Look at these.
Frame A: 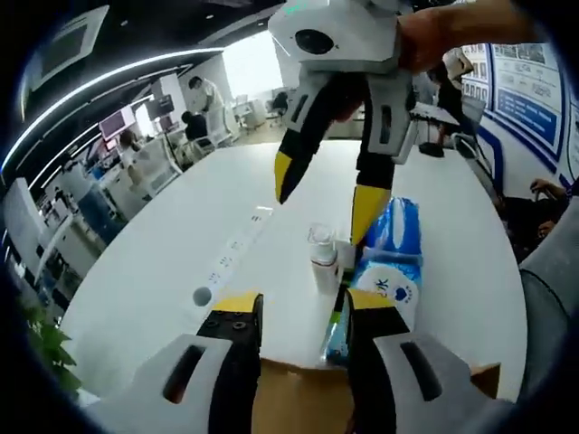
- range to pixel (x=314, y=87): 5.1 in.
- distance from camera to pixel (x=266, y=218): 16.8 in.
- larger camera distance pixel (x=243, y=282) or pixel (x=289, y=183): Pixel (x=243, y=282).
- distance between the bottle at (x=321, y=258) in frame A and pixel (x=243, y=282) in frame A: 6.5 in.
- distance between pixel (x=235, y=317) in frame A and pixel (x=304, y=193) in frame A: 16.3 in.
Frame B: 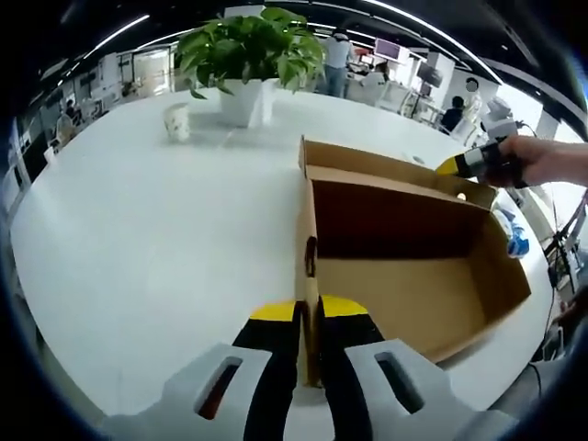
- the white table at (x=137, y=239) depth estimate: 7.4 in.
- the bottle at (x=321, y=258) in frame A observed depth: 8.3 in.
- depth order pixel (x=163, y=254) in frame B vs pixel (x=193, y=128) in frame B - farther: Pixel (x=193, y=128) in frame B.
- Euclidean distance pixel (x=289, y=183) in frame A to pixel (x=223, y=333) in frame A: 5.4 in.
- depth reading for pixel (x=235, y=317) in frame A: 2.9 in.
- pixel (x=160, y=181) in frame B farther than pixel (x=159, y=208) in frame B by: 1.5 in.
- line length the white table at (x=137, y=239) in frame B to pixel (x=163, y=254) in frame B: 2.2 in.
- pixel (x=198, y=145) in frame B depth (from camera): 14.0 in.
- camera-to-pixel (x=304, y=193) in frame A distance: 18.7 in.
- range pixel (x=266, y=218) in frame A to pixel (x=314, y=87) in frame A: 12.9 in.
